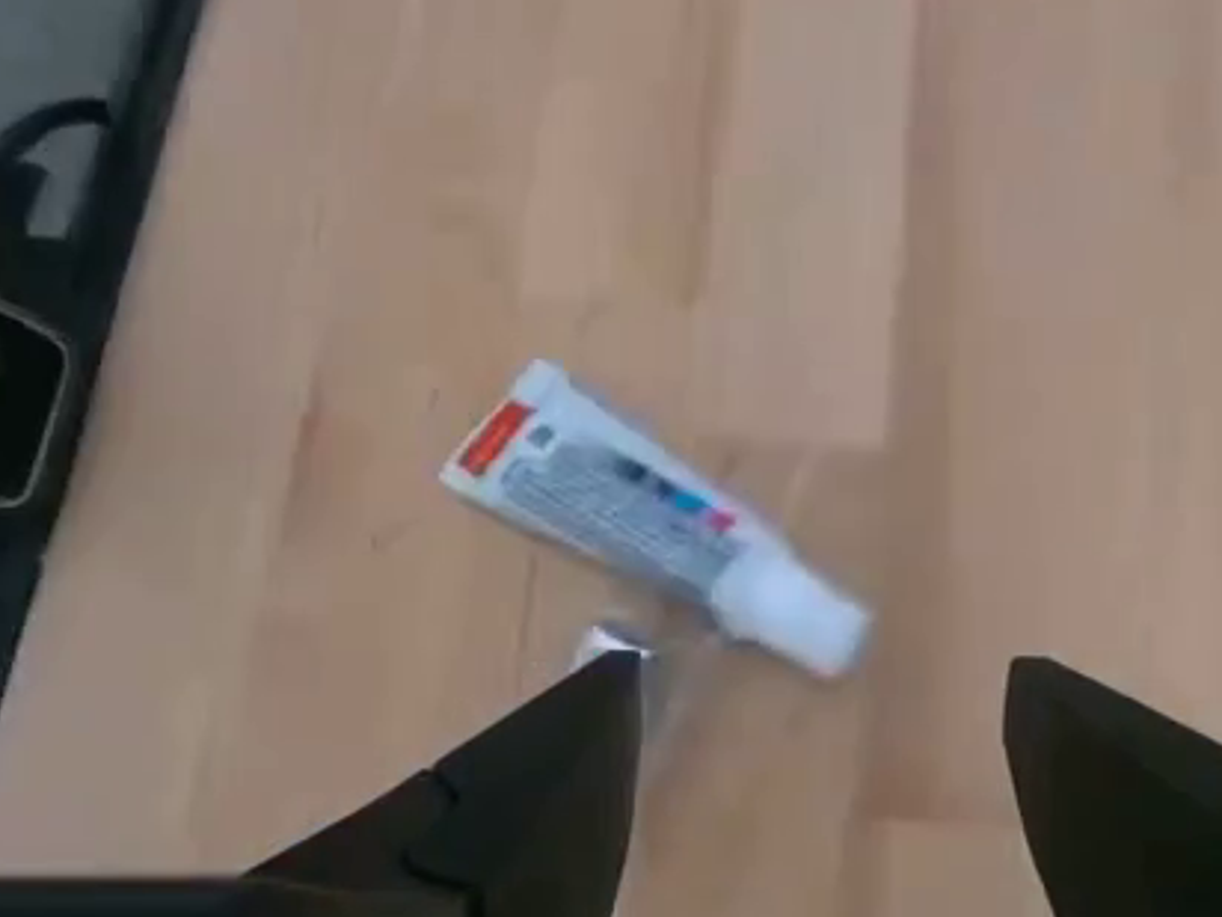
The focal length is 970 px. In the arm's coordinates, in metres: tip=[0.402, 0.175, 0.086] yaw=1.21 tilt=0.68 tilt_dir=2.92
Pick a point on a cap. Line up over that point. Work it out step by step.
Cap: pixel (781, 609)
Going straight down, the gripper lands at: (856, 752)
Offset right in the image ≈ -0.014 m
Offset up in the image ≈ 0.025 m
Image right, in the arm's axes = (cos(yaw), sin(yaw)) = (cos(1.21), sin(1.21)) = (0.353, 0.936)
Image up, in the arm's axes = (-sin(yaw), cos(yaw)) = (-0.936, 0.353)
Move = offset right * image right + offset up * image up = -0.014 * (0.353, 0.936) + 0.025 * (-0.936, 0.353) = (-0.028, -0.004) m
Target = tip + move = (0.402, 0.175) + (-0.028, -0.004) = (0.374, 0.171) m
Distance to move = sqrt((-0.028)^2 + (-0.004)^2) = 0.028 m
Already lined up (within 0.02 m)? 0.028 >= 0.02, so no
